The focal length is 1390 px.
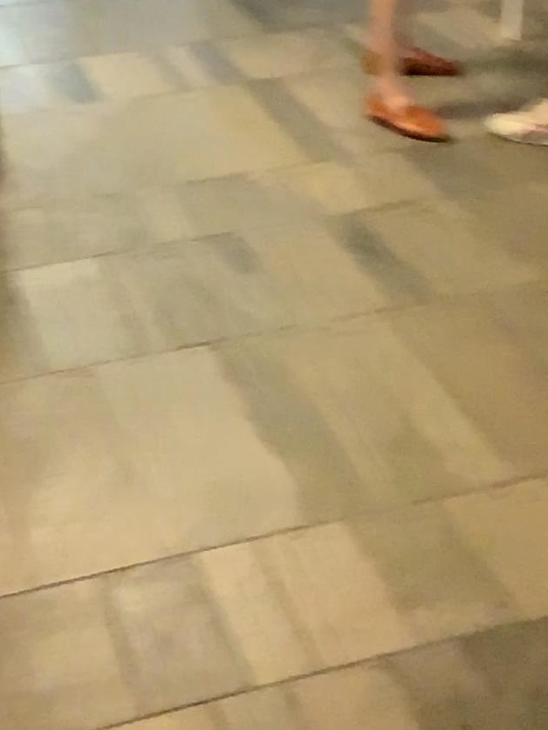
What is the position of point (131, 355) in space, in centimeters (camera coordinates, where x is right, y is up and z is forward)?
(-28, 2, 276)

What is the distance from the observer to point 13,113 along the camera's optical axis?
388 centimetres

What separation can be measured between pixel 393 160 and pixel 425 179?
0.14 metres

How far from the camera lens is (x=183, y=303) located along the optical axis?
9.63 ft

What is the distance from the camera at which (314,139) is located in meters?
3.66

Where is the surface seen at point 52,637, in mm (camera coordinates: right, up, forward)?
(-325, -396, 2085)

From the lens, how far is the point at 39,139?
3.70 meters

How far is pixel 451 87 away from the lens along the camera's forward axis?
3.89 m

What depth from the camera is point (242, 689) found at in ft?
6.55

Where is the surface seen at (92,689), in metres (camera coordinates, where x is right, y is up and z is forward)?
(-0.25, -0.45, 2.00)

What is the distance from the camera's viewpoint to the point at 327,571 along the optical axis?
2.21 metres

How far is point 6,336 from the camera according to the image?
283 centimetres

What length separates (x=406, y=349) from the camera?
2.76 metres
